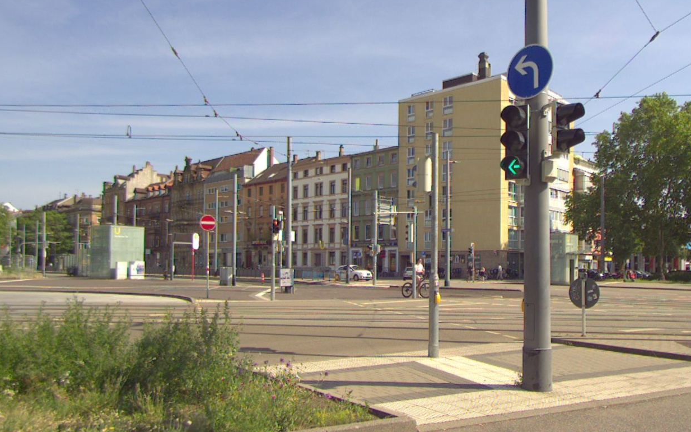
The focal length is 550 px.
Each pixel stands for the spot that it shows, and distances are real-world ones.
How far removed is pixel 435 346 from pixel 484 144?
5823 centimetres

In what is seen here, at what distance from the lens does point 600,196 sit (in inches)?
2222

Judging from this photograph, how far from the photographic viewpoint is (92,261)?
154ft

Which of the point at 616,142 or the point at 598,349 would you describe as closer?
the point at 598,349

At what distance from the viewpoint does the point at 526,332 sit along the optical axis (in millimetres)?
6134

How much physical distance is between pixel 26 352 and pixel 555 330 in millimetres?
8886

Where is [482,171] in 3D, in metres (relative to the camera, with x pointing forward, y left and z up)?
(64.47, -16.33, 5.08)

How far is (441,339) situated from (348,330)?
7.22ft

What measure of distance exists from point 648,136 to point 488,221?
61.2ft

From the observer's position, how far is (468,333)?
11.4 meters

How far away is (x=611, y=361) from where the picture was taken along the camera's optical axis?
775cm

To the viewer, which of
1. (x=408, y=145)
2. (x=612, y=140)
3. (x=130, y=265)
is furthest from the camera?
(x=408, y=145)

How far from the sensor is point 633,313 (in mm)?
15664

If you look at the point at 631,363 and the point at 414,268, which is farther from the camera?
the point at 414,268

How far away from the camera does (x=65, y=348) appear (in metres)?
6.16

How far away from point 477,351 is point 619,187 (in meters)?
56.6

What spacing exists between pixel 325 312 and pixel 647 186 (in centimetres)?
5813

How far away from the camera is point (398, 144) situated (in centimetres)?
7433

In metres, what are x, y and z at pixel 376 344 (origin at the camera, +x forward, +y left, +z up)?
(9.86, -0.57, -2.24)

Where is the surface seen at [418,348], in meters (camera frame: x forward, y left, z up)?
(9.22, -1.25, -2.18)

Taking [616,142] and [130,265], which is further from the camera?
[616,142]

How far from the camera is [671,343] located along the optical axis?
349 inches

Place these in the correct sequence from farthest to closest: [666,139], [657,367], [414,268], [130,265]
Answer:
[666,139] > [130,265] > [414,268] > [657,367]
